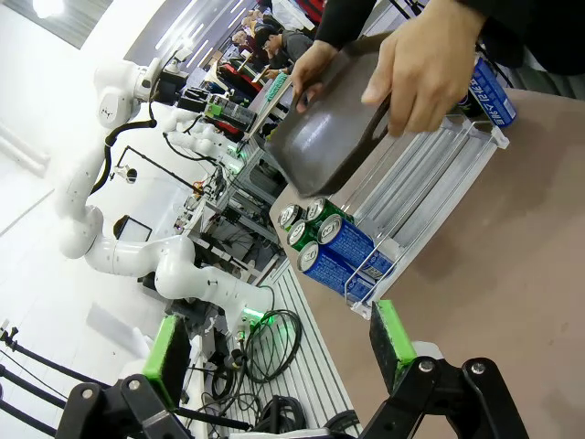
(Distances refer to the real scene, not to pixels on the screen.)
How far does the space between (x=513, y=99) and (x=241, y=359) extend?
1004 millimetres

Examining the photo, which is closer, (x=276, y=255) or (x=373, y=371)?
(x=373, y=371)

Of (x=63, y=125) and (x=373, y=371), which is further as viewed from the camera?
(x=63, y=125)

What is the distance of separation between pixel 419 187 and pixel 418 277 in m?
0.180

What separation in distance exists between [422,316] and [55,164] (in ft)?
15.095

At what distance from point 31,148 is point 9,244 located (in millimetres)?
1581

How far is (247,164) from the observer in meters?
2.527

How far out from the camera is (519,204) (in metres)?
0.386

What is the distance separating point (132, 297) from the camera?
3352mm

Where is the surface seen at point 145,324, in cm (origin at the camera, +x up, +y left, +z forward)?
(-102.2, 156.1, 320.3)

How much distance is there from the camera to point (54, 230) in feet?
10.151

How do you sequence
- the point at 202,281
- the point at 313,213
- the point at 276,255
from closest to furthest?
the point at 313,213, the point at 202,281, the point at 276,255

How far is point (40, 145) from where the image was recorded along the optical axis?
334.3cm

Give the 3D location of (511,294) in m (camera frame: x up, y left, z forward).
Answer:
(-0.081, -0.268, 0.340)

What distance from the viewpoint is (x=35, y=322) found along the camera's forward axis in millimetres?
2121

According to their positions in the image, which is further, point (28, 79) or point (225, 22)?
point (225, 22)

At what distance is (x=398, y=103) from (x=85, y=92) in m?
4.298

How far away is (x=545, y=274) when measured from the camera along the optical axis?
310 millimetres

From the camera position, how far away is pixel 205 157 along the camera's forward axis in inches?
107.80

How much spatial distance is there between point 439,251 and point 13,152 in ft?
15.728

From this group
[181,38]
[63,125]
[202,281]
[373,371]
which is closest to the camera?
[373,371]

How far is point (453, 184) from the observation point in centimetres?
50.5

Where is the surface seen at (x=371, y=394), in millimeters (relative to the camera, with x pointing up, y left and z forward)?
(-243, -115, 435)
